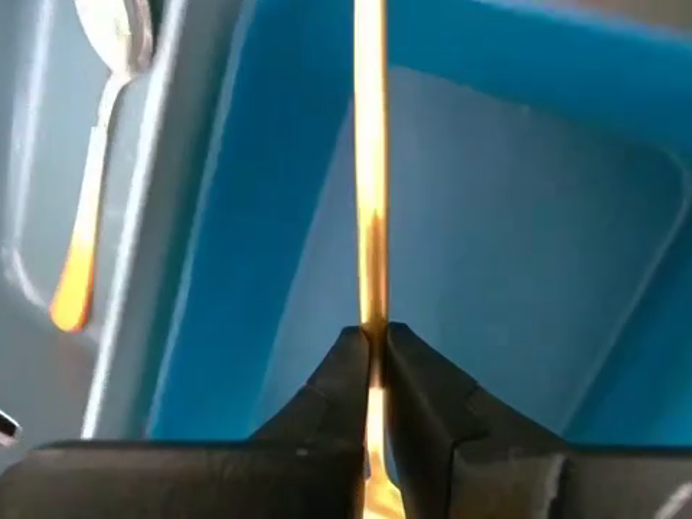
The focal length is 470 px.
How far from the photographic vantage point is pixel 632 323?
0.480 feet

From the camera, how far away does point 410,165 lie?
157mm

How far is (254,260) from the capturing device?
0.143 meters

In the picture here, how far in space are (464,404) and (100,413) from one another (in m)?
0.097

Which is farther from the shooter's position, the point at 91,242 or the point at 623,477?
the point at 91,242

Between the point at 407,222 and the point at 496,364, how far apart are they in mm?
57

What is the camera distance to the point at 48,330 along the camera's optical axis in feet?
0.702

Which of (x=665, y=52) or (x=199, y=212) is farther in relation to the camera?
(x=199, y=212)

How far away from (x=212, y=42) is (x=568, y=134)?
0.340 feet

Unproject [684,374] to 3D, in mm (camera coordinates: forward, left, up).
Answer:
(127, -91, -31)

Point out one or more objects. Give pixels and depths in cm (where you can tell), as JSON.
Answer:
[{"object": "blue bin", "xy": [541, 216], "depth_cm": 14.8}, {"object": "thin gold-coloured utensil", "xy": [372, 173]}, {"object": "orange-handled spoon", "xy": [94, 159], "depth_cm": 19.4}]

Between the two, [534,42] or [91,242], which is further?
[91,242]

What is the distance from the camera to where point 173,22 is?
93 mm

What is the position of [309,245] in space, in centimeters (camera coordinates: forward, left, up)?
(17.4, 1.4, 0.5)

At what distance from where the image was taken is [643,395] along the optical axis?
0.454 ft

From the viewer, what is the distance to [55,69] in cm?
19.0

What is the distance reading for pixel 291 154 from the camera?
0.139m

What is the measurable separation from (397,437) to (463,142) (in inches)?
3.91
